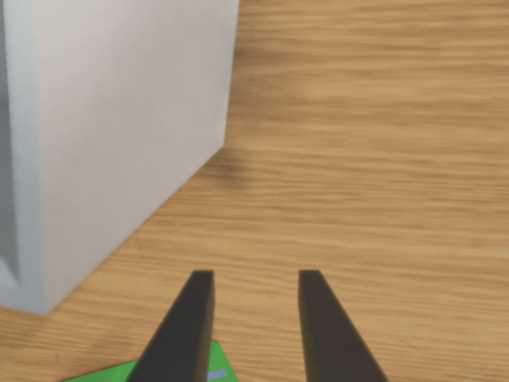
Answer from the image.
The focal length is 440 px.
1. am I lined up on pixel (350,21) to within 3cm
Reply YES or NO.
NO
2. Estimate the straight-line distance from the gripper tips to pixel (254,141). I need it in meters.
0.043
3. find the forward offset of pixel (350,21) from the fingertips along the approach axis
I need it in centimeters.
3.4
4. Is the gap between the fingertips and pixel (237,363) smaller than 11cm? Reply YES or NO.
YES
